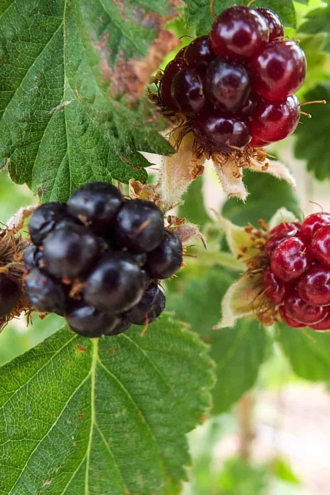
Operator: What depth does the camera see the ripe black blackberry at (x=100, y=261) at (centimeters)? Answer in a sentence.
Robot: I'd estimate 9 centimeters.
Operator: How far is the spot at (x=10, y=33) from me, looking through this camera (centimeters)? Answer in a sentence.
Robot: The spot at (x=10, y=33) sits about 11 centimeters away.
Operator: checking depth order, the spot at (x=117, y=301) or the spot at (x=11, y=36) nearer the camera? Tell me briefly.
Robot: Should be the spot at (x=117, y=301).
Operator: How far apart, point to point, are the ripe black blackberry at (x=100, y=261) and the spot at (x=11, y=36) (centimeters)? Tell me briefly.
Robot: Roughly 4 centimeters.
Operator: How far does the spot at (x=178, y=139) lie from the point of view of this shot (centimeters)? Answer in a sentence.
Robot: Its depth is about 11 centimeters.
